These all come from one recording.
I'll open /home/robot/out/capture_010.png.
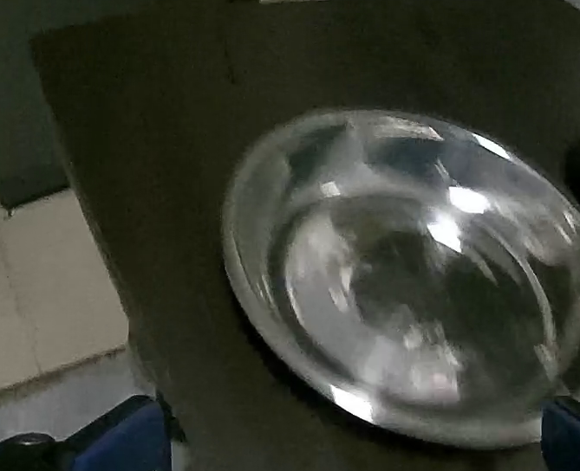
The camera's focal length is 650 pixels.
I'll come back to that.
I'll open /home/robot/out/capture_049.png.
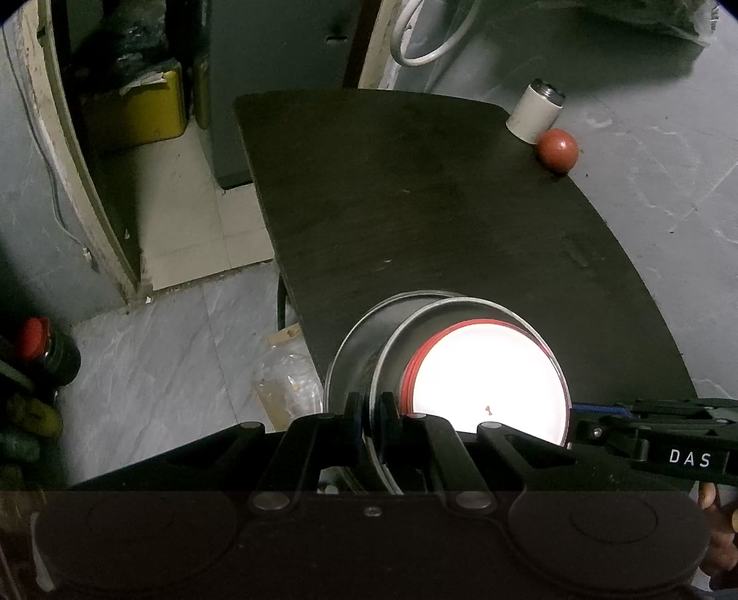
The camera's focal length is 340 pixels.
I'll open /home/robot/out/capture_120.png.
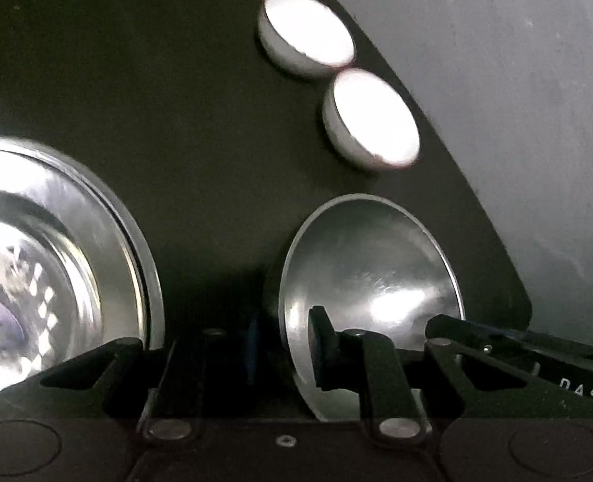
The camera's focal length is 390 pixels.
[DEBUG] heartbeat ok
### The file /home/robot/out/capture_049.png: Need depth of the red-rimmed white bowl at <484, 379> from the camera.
6.5 inches

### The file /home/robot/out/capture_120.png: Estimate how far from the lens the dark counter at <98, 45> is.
9.0 inches

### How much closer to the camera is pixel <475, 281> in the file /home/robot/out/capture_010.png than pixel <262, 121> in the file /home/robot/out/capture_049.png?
3.0 inches

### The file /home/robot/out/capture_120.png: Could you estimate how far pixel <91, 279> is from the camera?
6.6 inches

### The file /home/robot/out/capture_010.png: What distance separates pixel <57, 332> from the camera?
42.7 inches

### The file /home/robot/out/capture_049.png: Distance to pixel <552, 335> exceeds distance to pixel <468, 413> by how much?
5.9 inches

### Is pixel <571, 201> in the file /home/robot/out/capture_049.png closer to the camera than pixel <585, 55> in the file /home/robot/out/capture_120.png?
No

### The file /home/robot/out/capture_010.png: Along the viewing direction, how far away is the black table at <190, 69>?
13.9 inches

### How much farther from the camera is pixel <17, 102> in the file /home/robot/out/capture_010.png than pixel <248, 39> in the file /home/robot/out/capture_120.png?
30.6 inches

